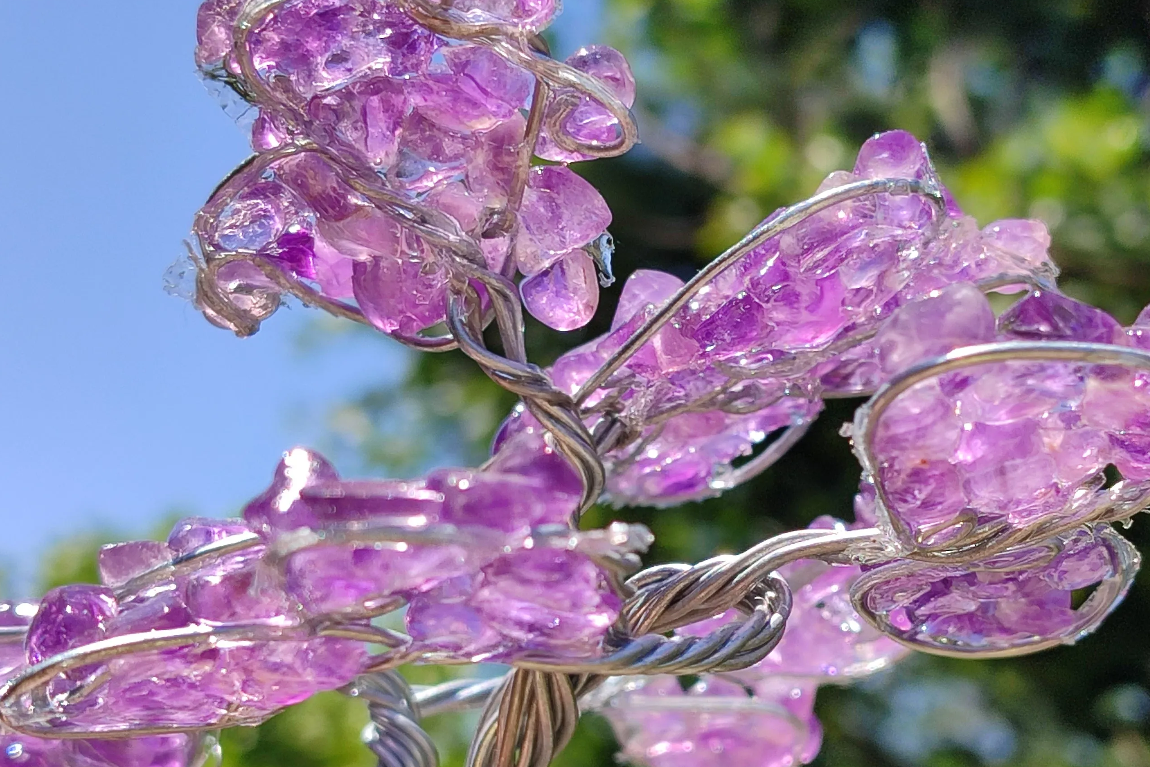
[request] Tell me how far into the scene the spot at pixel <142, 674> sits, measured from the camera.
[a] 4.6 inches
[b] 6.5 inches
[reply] [a]
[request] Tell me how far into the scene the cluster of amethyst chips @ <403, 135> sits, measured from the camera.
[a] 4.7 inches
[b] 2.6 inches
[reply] [a]
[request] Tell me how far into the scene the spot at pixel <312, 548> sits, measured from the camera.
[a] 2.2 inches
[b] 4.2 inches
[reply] [b]
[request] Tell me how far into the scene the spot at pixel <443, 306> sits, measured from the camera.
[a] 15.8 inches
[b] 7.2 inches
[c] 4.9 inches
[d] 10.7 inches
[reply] [c]
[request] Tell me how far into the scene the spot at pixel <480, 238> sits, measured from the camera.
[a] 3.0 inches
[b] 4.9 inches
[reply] [b]
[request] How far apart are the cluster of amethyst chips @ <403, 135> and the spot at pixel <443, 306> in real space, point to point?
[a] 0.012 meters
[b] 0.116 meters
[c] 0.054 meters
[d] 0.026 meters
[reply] [a]
